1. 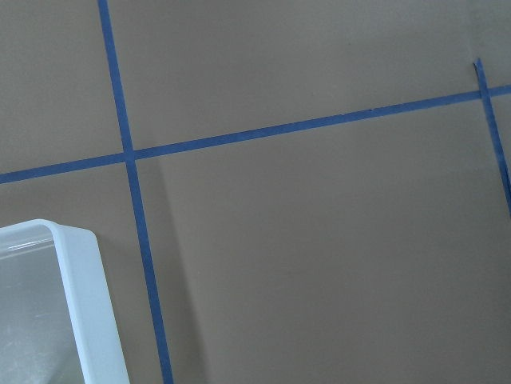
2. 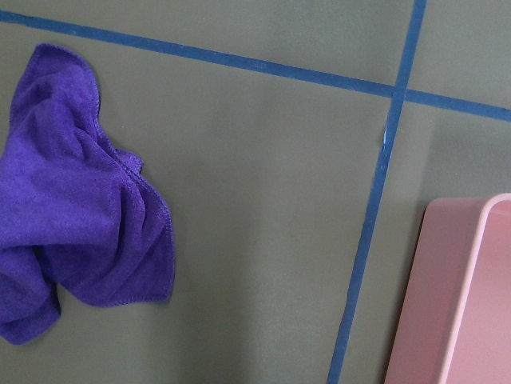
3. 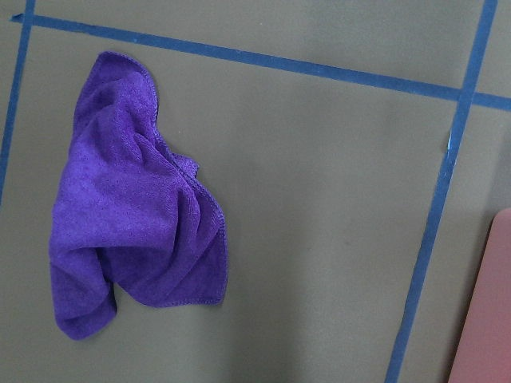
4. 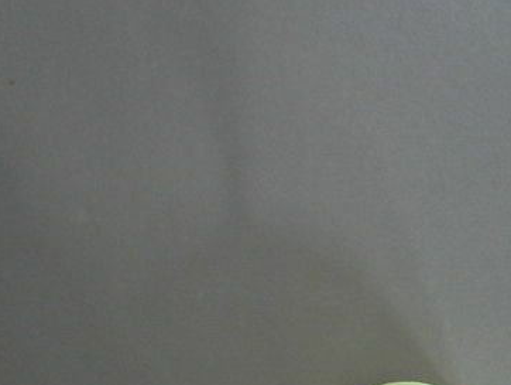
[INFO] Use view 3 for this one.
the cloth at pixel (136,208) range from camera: 29.6 cm
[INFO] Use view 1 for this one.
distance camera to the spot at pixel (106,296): 36.8 cm
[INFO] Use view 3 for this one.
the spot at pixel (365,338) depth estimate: 31.5 cm
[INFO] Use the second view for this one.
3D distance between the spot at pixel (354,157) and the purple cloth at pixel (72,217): 23.1 cm
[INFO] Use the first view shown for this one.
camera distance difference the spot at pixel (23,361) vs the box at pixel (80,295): 6.6 cm
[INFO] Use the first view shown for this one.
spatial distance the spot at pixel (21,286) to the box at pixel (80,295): 11.9 cm
